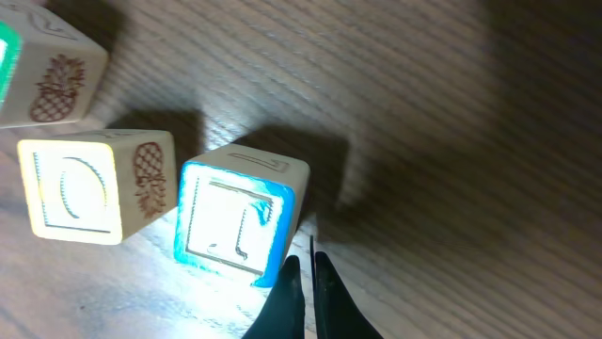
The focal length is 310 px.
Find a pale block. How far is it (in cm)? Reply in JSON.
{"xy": [243, 183], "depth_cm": 7.8}
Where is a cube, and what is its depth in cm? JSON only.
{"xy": [53, 61], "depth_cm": 8.8}
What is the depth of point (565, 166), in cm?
9.0
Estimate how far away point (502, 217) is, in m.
0.096
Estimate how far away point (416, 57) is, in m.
0.091
